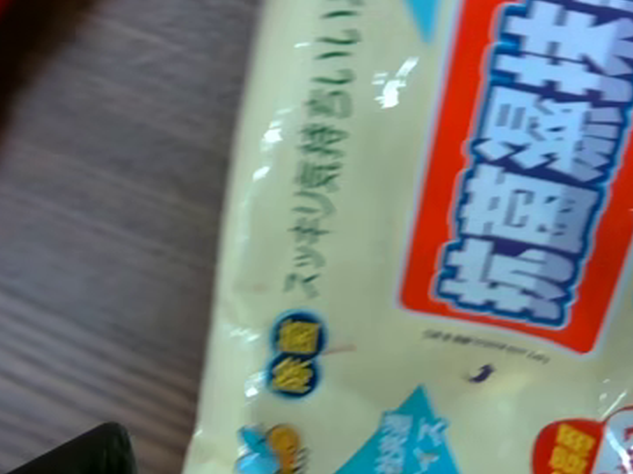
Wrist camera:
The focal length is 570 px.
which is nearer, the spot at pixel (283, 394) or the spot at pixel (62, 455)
the spot at pixel (62, 455)
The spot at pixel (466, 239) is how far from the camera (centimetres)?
approximately 11.1 centimeters
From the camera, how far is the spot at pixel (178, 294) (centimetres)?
approximately 15.5 centimeters
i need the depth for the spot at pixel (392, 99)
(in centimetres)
approximately 10.7 centimeters
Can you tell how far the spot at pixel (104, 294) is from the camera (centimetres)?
approximately 15.9 centimeters
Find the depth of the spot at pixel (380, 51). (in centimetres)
approximately 10.6 centimeters
